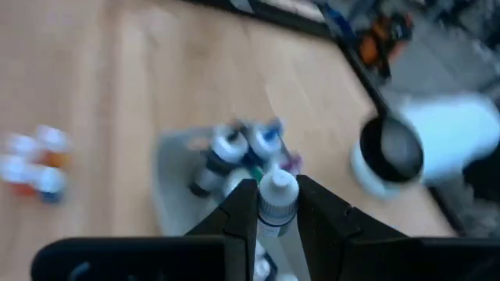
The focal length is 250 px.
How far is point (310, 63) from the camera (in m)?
0.59
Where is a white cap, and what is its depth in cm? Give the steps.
Pixel: (52, 137)
Endpoints: (49, 149), (56, 129)
Apparent size = sqrt((56 - 49)^2 + (149 - 129)^2) = 21 px
True size: about 1.8 cm
Depth = focal length * true size / apparent size = 250 * 1.8 / 21 = 21.4 cm
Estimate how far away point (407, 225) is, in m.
0.43
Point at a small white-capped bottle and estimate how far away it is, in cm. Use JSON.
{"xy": [278, 186], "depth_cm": 9.0}
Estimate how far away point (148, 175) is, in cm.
27.6
